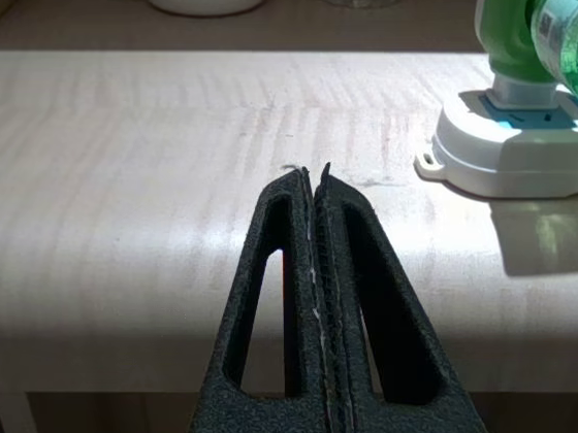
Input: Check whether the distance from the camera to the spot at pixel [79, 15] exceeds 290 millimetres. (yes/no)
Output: Yes
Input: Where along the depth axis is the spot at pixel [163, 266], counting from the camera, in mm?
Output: 265 millimetres
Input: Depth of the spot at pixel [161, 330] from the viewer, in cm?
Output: 26.9 centimetres
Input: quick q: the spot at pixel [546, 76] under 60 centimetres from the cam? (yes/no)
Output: Yes
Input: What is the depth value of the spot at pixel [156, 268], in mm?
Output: 265 millimetres
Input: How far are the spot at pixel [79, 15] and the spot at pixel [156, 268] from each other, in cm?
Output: 30.1 centimetres
